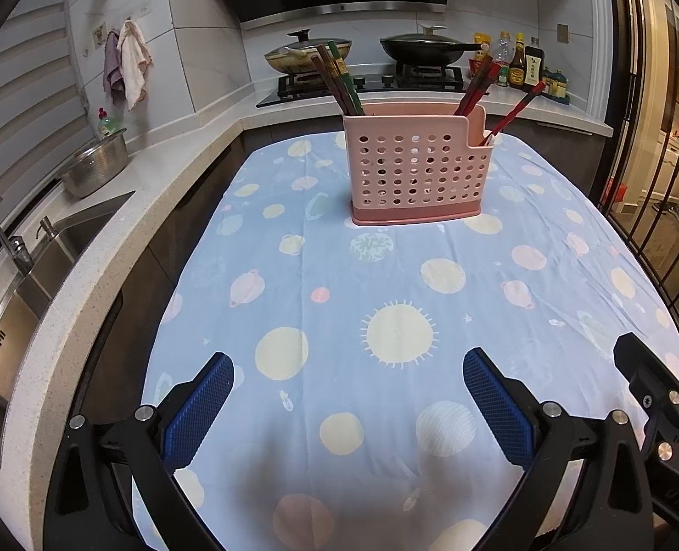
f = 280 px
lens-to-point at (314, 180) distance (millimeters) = 457
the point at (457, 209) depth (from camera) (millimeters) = 350
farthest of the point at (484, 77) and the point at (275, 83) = point at (275, 83)
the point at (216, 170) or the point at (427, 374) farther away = point at (216, 170)
